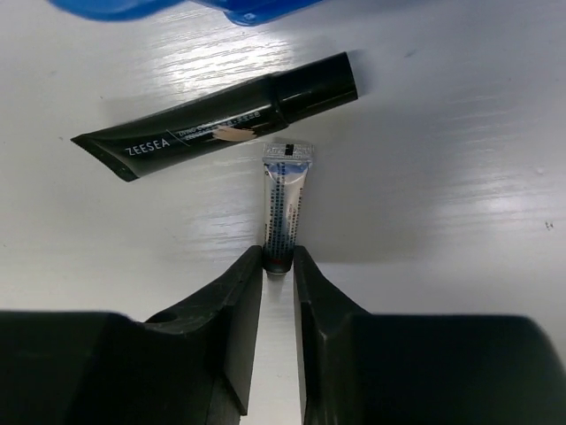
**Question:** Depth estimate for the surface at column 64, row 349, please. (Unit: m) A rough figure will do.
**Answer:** 0.03 metres

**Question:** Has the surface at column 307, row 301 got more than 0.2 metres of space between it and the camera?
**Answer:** no

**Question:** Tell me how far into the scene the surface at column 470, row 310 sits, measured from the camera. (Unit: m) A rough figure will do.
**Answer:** 0.15 metres

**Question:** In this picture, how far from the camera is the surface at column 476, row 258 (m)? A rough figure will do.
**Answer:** 0.14 metres

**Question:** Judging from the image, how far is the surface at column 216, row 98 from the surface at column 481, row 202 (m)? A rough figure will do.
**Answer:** 0.10 metres

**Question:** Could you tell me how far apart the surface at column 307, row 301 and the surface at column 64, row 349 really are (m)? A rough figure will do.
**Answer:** 0.06 metres

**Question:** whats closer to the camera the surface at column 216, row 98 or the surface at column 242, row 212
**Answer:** the surface at column 216, row 98

